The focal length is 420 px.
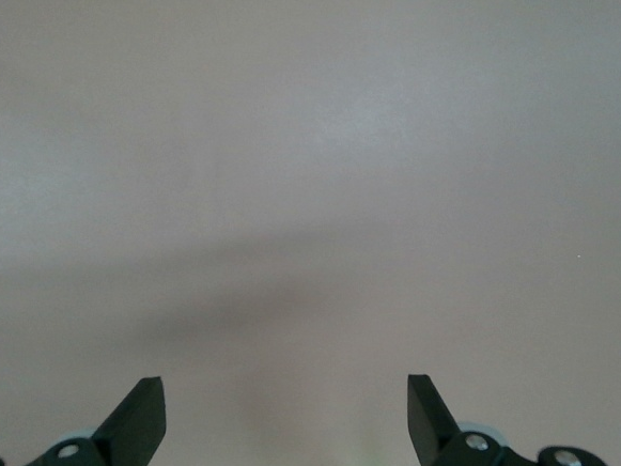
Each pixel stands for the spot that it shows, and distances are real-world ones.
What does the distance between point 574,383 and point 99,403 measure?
0.809 meters

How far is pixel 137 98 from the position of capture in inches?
25.05

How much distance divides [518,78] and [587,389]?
531 mm

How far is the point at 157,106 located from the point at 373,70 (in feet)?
1.106

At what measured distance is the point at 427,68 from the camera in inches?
24.67

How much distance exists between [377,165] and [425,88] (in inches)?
5.42

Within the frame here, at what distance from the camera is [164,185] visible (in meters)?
0.655

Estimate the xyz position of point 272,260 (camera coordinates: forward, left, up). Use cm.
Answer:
(67.4, 6.2, -4.4)

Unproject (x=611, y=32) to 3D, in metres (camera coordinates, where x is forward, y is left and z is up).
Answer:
(0.609, -0.450, 0.299)

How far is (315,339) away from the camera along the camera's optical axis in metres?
0.694

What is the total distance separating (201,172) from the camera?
2.139 ft

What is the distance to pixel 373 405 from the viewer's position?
0.708 metres

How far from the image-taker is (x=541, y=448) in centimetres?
71.4

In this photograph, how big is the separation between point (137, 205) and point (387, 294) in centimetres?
42.8

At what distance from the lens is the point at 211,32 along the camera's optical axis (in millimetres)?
622

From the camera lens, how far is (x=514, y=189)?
648 mm

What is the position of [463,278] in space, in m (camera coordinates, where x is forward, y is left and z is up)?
(0.672, -0.250, -0.074)

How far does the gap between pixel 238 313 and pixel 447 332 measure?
349 mm
